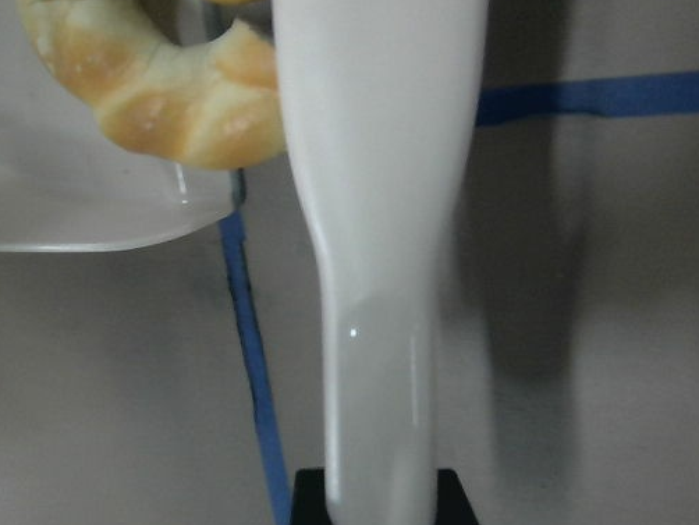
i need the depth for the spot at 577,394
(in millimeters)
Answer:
roughly 197 millimeters
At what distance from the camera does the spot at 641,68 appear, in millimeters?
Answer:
roughly 159 millimeters
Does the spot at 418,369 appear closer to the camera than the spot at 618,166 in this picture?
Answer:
yes
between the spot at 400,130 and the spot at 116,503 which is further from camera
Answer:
the spot at 116,503
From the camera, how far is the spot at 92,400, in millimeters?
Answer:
roughly 283 millimeters
